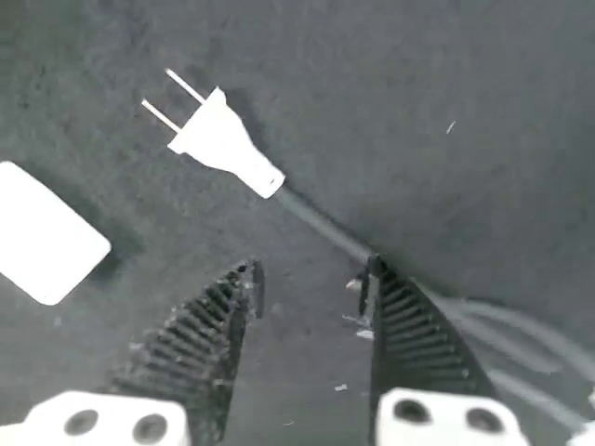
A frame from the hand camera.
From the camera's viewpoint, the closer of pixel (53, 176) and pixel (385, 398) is pixel (385, 398).
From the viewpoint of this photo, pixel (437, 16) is thirteen centimetres away.
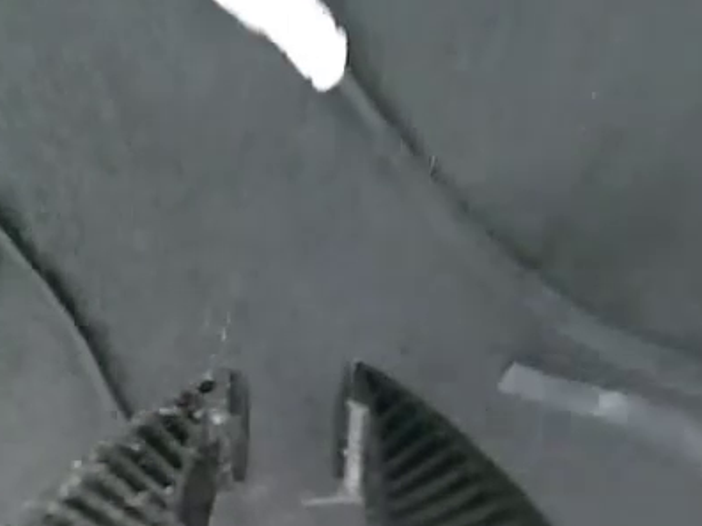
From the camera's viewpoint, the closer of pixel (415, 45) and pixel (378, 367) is pixel (415, 45).
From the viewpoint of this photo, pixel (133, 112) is sixteen centimetres away.
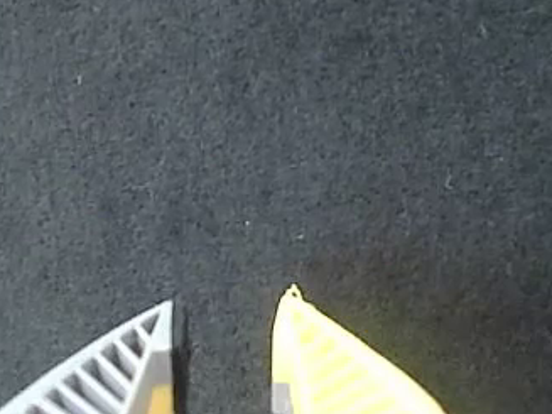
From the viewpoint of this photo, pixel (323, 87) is seventeen centimetres away.
